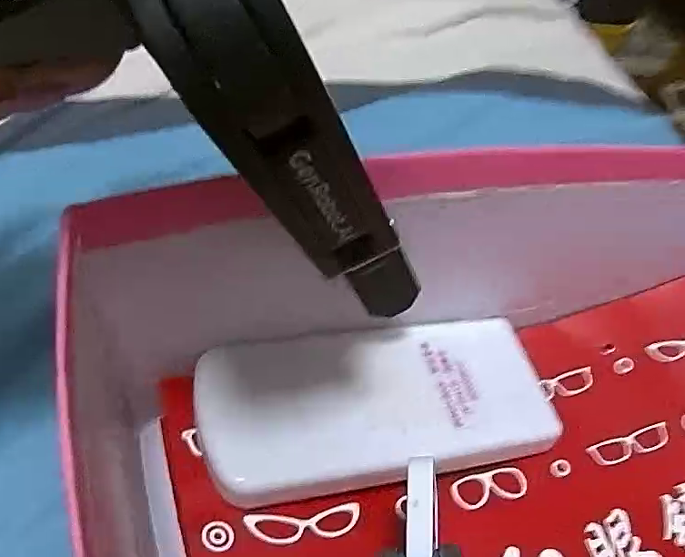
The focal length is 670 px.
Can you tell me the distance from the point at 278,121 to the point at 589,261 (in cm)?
18.3

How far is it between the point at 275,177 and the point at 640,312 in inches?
8.42

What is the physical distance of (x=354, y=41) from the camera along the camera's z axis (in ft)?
1.452

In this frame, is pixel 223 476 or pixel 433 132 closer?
pixel 223 476

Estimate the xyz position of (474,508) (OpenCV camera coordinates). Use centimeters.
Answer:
(4.6, 8.0, 22.5)

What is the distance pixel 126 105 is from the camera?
38.0 cm

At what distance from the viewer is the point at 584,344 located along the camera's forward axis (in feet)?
0.907

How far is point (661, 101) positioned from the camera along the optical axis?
1190 millimetres

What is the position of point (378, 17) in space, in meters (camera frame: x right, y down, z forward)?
(0.022, -0.189, 0.466)

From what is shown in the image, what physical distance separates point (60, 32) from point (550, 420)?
204 millimetres

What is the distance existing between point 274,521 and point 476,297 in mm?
116

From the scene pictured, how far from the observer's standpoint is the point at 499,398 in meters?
0.243

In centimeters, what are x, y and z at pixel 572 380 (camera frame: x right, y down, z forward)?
(9.3, 4.0, 26.4)

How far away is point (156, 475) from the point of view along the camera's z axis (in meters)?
0.223

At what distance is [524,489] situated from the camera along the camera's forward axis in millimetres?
230

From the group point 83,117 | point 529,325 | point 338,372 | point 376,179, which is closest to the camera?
point 376,179

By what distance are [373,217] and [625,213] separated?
14.5 cm

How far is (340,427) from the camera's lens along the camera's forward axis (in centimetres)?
22.7

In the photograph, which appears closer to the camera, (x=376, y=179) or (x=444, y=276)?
(x=376, y=179)

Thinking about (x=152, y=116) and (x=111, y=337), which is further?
(x=152, y=116)

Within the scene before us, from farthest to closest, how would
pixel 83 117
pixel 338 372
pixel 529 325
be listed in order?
pixel 83 117 > pixel 529 325 > pixel 338 372

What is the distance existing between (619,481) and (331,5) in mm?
382

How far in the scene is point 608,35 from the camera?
3.137 ft
